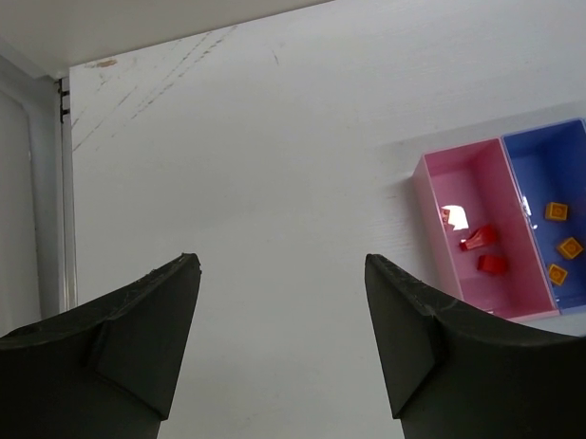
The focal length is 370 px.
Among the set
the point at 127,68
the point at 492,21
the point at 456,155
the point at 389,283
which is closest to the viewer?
the point at 389,283

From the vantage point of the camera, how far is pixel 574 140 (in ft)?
1.166

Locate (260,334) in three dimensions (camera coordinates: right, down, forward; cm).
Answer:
(-3.6, 12.9, 41.7)

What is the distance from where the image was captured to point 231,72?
1.596 feet

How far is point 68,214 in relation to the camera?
500 mm

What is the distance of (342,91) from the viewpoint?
459 mm

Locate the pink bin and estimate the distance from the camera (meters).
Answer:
[422, 193], 0.396 meters

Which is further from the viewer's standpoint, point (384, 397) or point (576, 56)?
point (576, 56)

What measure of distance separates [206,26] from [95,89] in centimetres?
17.8

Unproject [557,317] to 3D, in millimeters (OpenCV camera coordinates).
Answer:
(271, 100, 376)

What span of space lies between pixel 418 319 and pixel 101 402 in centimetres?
7.1

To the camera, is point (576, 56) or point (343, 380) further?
point (576, 56)

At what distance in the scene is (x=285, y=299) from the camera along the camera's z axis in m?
0.420

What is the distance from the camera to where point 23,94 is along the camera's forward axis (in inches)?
22.95

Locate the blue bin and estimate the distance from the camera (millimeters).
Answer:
[547, 151], 397 millimeters

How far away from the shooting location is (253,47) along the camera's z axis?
48.9cm

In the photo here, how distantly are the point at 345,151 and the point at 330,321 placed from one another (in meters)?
0.199

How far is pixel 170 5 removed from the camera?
453mm

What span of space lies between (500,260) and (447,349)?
14.24 inches
